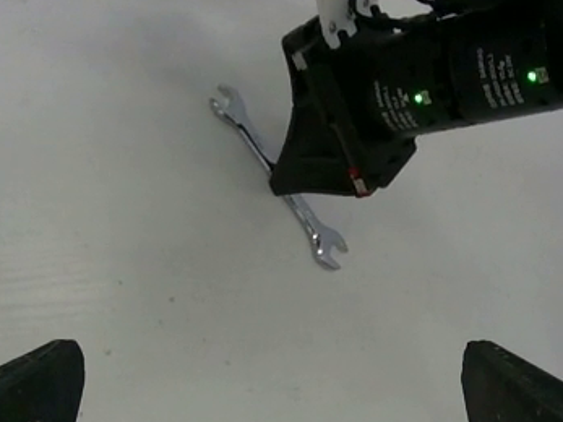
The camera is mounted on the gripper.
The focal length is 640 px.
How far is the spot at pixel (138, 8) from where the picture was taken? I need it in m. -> It's 0.395 metres away.
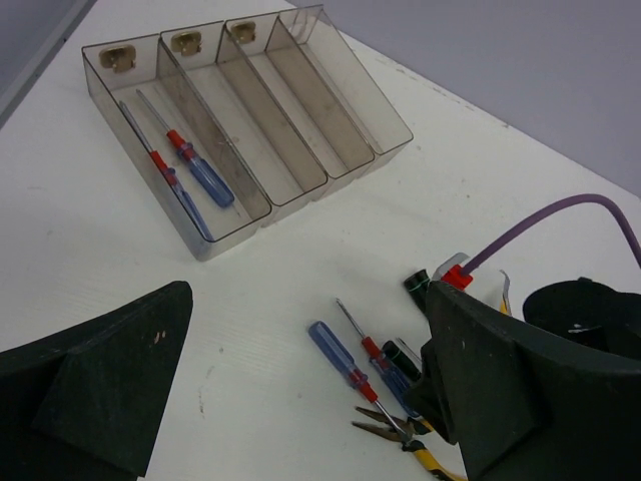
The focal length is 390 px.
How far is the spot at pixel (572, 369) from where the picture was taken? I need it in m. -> It's 0.063 metres away.
